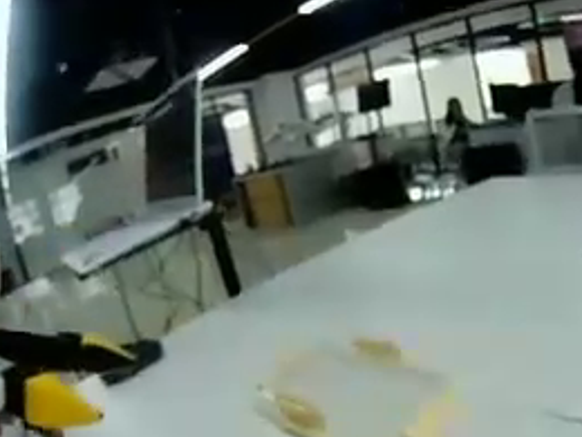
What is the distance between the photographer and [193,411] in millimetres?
441

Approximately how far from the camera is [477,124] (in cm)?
463.4

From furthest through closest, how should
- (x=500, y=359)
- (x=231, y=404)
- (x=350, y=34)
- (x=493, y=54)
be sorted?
(x=350, y=34) > (x=493, y=54) > (x=231, y=404) > (x=500, y=359)

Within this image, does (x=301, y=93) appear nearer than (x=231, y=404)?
No

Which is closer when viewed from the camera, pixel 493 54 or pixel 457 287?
pixel 457 287

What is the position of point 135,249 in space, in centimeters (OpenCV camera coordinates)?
(-26.5, 4.2, 77.2)

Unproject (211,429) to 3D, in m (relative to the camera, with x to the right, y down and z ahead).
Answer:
(-0.081, 0.184, 0.399)

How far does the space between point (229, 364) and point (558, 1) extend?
5.844 metres

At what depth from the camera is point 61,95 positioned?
5114 mm

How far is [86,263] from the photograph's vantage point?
0.773 metres

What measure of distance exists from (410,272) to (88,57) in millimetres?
5121

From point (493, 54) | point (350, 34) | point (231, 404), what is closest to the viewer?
point (231, 404)

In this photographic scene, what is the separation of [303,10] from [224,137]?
1.798 m

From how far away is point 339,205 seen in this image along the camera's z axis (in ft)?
17.385

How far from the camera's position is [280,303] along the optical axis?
0.684m

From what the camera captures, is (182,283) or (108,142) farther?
(108,142)

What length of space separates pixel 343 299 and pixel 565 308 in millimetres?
294

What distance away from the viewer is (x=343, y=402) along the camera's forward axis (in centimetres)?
37.2

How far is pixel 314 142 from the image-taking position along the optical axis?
5879mm

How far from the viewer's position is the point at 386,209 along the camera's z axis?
479.6 cm

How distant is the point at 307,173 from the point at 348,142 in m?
0.695

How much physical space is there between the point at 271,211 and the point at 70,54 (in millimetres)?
2910

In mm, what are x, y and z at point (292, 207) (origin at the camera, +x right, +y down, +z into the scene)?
(9, -119, 5059)
